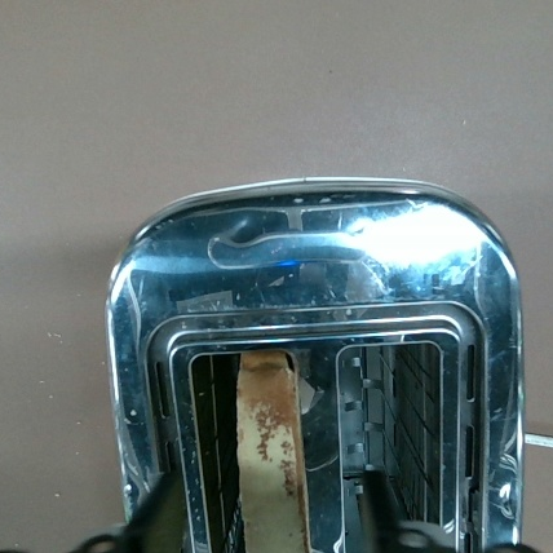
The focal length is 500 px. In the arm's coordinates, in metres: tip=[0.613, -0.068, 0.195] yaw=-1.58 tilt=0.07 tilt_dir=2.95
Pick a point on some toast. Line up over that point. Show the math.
Toast: at (270, 477)
Going straight down, the gripper lands at: (271, 494)
Offset right in the image ≈ 0.001 m
Offset up in the image ≈ 0.013 m
Image right, in the arm's axes = (cos(yaw), sin(yaw)) = (cos(-1.58), sin(-1.58)) = (-0.009, -1.000)
Image up, in the arm's axes = (-sin(yaw), cos(yaw)) = (1.000, -0.009)
Move = offset right * image right + offset up * image up = 0.001 * (-0.009, -1.000) + 0.013 * (1.000, -0.009) = (0.013, -0.001) m
New position = tip + move = (0.613, -0.068) + (0.013, -0.001) = (0.626, -0.069) m
Distance to move = sqrt(0.013^2 + (-0.001)^2) = 0.013 m
Lined up to begin with (within 0.02 m)? 0.013 < 0.02, so yes
